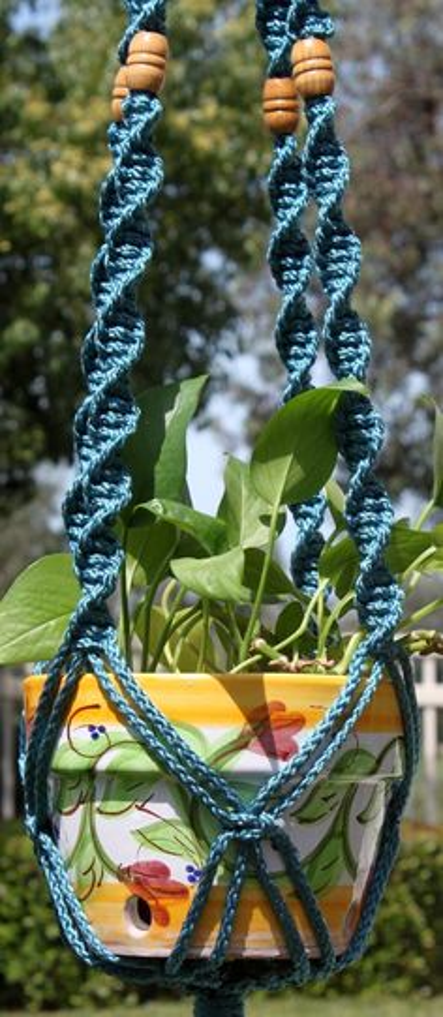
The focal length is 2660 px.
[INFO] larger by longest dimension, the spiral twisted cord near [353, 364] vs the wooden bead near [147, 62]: The spiral twisted cord.
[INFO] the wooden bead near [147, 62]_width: 0.02 m.
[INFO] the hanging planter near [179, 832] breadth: 0.17 m.
